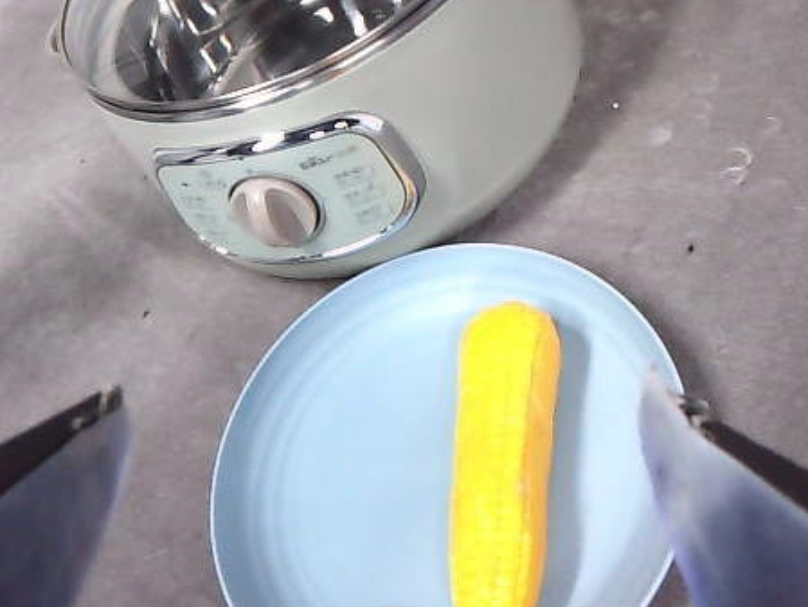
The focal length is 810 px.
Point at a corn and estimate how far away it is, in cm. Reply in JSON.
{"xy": [511, 357], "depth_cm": 32.0}
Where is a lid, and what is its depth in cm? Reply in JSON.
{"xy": [200, 15], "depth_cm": 47.3}
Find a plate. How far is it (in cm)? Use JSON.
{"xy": [335, 452], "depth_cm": 36.5}
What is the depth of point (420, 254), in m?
0.39
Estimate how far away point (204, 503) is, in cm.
37.9
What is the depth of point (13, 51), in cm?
75.3
